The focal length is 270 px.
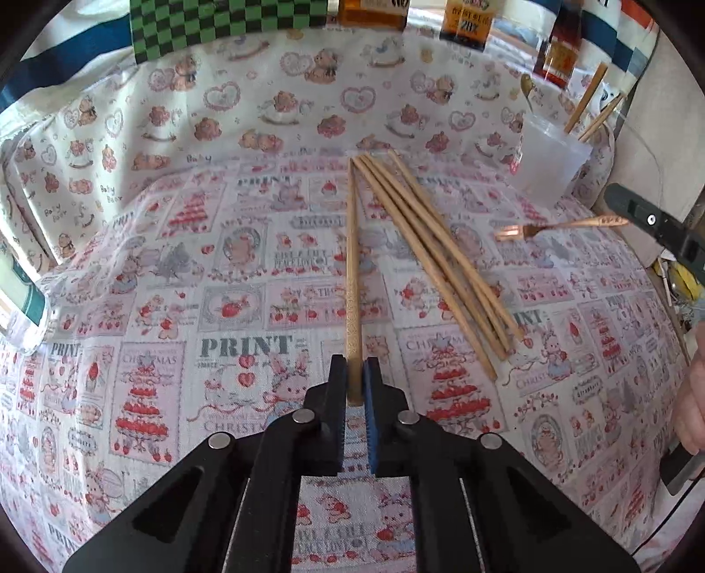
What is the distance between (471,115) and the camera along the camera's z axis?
252 millimetres

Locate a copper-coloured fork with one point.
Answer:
[560, 227]

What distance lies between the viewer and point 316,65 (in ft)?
0.600

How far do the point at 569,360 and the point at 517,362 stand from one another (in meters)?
0.055

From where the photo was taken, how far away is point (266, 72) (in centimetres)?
17.7

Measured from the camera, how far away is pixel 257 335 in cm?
14.4

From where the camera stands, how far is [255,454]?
0.064m

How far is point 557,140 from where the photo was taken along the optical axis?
0.188m

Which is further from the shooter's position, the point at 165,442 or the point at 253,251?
the point at 253,251

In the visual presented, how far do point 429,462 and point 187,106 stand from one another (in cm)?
31.2

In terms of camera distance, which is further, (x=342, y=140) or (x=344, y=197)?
(x=342, y=140)

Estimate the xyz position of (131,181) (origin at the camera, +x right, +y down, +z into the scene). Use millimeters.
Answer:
(-255, -131, 216)

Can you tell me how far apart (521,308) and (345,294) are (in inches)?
5.09

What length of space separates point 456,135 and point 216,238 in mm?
297

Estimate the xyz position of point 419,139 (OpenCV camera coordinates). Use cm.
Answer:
(8.1, -18.4, 27.8)

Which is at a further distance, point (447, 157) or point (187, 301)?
point (447, 157)

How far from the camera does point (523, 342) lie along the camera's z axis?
154 millimetres

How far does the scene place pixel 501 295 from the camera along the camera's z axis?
0.175m
